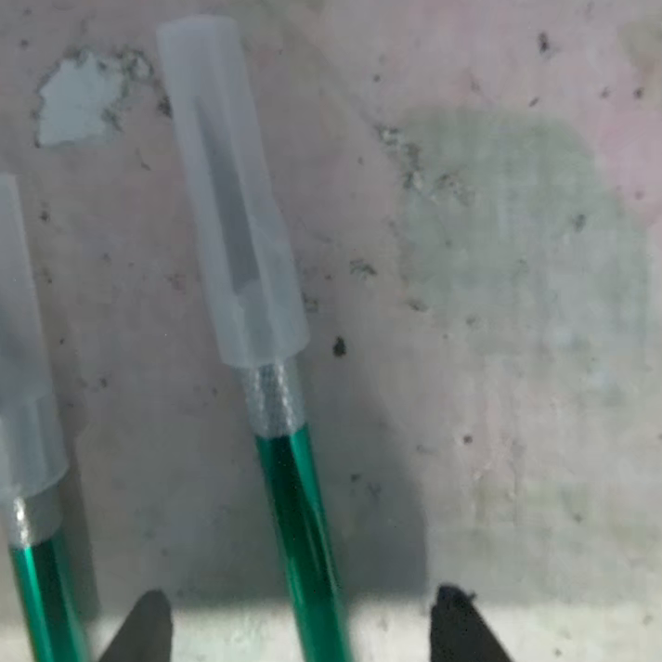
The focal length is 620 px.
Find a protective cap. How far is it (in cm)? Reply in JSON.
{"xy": [241, 240], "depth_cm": 8.6}
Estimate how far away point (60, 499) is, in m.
0.094
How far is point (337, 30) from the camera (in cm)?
8.0
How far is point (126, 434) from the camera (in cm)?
9.2
